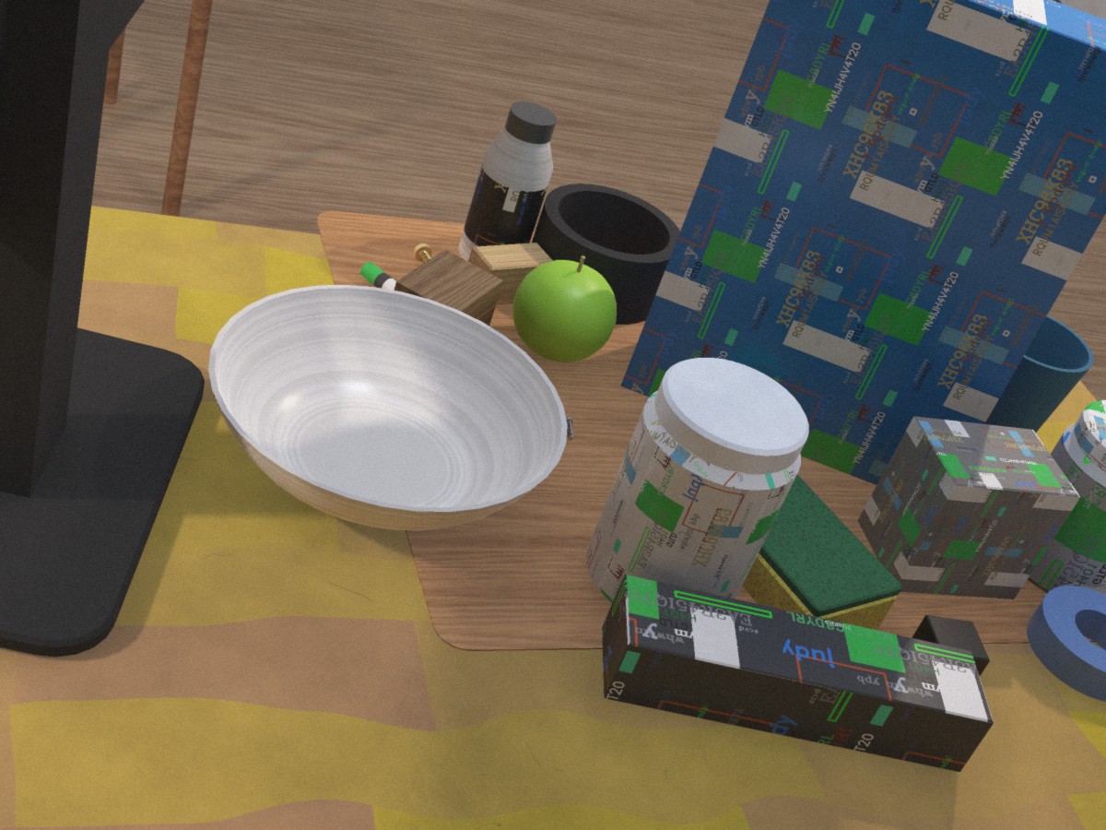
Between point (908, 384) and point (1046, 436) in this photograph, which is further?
point (1046, 436)

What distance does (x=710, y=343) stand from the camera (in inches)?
33.83

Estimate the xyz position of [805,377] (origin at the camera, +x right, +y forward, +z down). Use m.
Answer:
(0.148, 0.856, -0.022)

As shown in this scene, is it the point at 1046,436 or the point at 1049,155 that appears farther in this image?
the point at 1046,436

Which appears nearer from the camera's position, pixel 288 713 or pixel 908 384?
pixel 288 713

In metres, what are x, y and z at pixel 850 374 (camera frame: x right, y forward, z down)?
(0.172, 0.848, -0.023)

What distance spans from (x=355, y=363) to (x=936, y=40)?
1.140ft

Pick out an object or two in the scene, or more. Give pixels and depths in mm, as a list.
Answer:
- jar (700, 480): 667 mm
- box (966, 508): 773 mm

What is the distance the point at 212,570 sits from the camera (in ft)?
2.212

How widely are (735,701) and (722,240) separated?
272 mm

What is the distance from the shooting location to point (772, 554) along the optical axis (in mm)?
749

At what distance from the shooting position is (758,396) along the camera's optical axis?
0.696m

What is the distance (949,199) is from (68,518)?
0.473 metres

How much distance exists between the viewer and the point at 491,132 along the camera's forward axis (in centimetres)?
293.2

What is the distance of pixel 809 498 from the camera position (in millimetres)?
798

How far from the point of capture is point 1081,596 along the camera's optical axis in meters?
0.819

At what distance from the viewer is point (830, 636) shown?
0.701m

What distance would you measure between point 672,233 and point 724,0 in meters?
3.209
